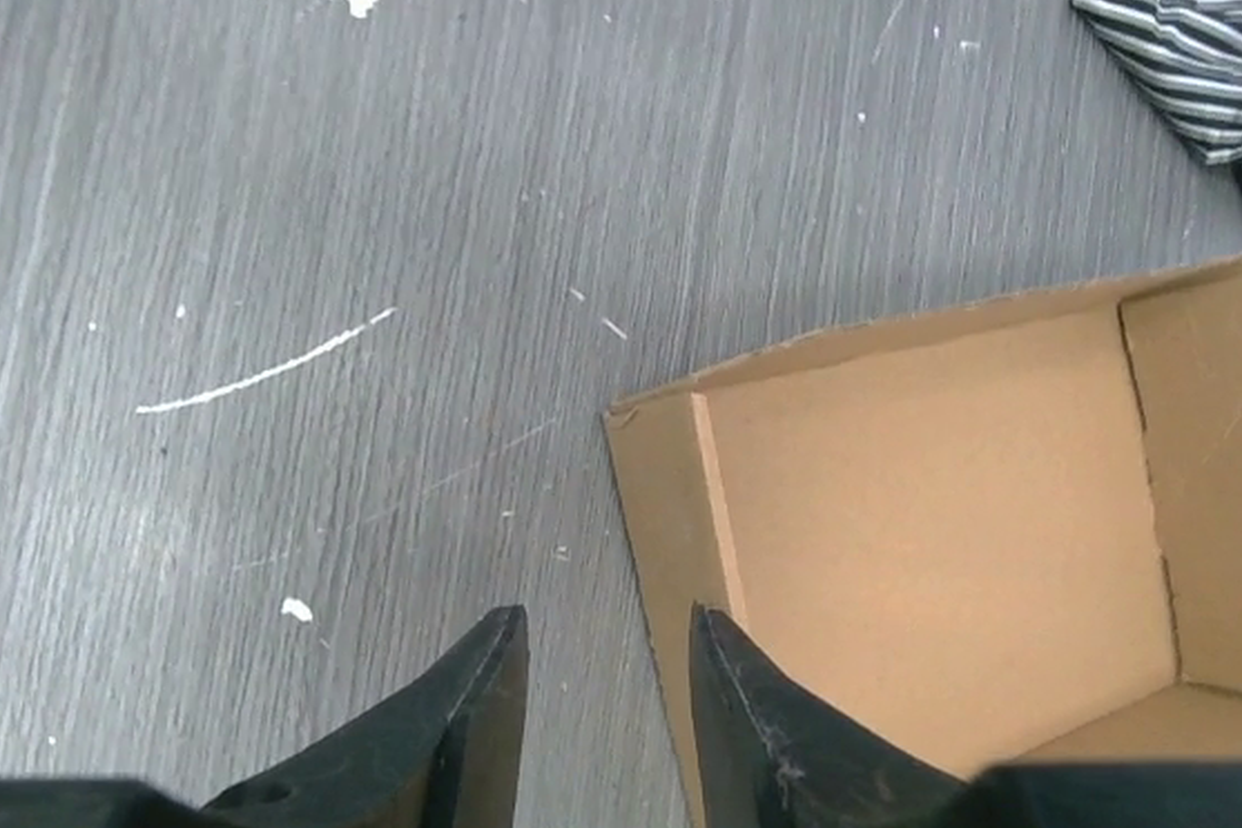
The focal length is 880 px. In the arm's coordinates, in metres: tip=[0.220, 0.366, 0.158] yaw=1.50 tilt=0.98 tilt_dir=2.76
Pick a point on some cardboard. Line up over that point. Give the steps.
Cardboard: at (1011, 521)
Going straight down, the gripper lands at: (421, 584)
Error right in the picture ≈ 0.245 m
Error up in the picture ≈ 0.022 m
Picture right, in the arm's axes = (cos(yaw), sin(yaw)) = (cos(1.50), sin(1.50)) = (0.071, 0.997)
Picture up, in the arm's axes = (-sin(yaw), cos(yaw)) = (-0.997, 0.071)
Move = error right * picture right + error up * picture up = 0.245 * (0.071, 0.997) + 0.022 * (-0.997, 0.071) = (-0.005, 0.246) m
Target = tip + move = (0.220, 0.366) + (-0.005, 0.246) = (0.215, 0.612) m
Length of the move = sqrt((-0.005)^2 + 0.246^2) = 0.246 m
Already lined up (within 0.02 m)? 0.246 >= 0.02, so no
